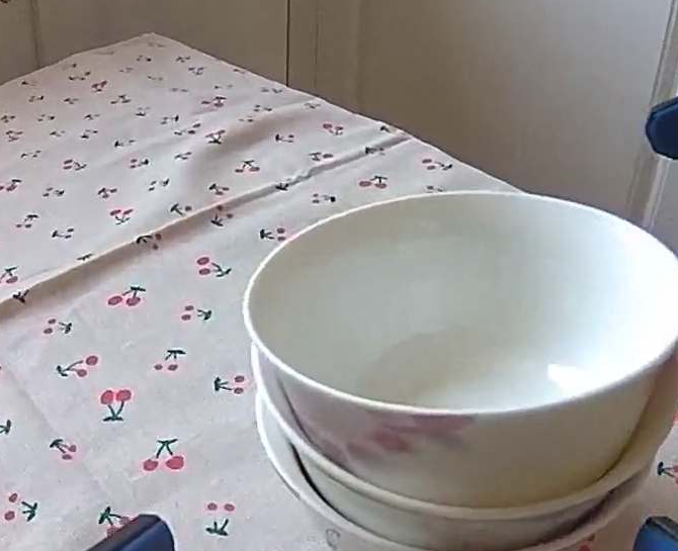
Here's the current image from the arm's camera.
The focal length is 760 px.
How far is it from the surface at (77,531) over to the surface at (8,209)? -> approx. 22.9 centimetres
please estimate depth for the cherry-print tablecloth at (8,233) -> approx. 37.1 centimetres
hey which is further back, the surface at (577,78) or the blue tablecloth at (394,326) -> not found
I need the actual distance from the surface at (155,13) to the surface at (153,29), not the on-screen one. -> approx. 2.1 centimetres
